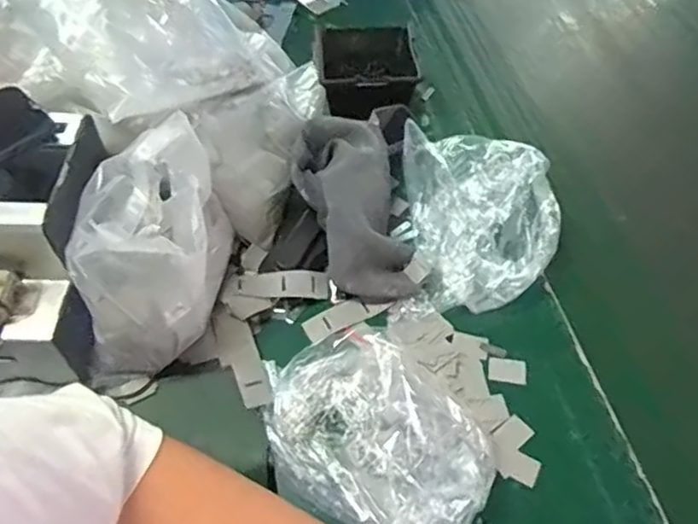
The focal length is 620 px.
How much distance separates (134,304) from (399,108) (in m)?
0.369

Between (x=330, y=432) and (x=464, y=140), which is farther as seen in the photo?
(x=464, y=140)

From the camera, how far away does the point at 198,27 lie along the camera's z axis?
23.48 inches

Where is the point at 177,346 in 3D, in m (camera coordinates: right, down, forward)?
(-0.141, 0.069, 0.515)

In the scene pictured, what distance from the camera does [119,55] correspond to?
0.525 metres

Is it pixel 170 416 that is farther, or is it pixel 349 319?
pixel 349 319

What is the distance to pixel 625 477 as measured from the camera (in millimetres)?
508

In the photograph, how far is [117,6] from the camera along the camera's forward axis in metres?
0.536

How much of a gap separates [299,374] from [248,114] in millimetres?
263

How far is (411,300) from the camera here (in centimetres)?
58.8

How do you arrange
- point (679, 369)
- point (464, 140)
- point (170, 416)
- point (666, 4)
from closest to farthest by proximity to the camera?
point (170, 416), point (464, 140), point (666, 4), point (679, 369)

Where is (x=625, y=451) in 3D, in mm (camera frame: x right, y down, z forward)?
(231, 159, 521)

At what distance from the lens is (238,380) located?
1.740ft

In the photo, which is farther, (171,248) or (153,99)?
(153,99)

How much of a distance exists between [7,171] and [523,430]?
1.536 ft

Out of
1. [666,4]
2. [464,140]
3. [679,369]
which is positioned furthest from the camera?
[679,369]

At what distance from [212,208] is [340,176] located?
119mm

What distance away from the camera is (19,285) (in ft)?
1.603

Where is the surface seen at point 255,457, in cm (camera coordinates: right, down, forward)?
(-7.4, 15.6, 49.6)

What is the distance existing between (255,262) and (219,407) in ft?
0.522

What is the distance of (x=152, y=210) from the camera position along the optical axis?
0.488m

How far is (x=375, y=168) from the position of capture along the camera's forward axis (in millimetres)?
596

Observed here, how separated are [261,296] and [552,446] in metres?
0.282
